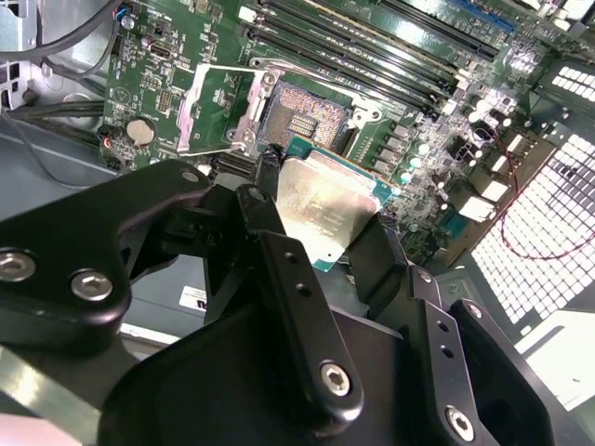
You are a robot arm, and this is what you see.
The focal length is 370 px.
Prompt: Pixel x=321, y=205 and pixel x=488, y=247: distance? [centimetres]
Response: My estimate is 19.8 centimetres.

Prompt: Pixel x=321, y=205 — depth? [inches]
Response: 5.8 inches from the camera.

